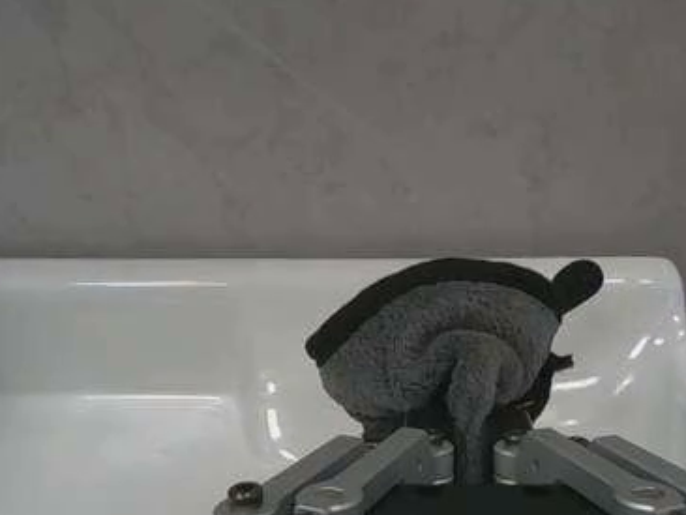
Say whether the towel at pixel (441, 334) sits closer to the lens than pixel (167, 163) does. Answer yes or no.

Yes

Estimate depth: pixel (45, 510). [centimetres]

About 34 centimetres

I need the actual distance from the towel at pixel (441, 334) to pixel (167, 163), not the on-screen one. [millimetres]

About 216 millimetres

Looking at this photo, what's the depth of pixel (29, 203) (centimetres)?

About 38 centimetres

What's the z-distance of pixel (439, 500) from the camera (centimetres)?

About 14 centimetres

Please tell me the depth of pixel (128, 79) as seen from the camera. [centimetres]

About 35 centimetres

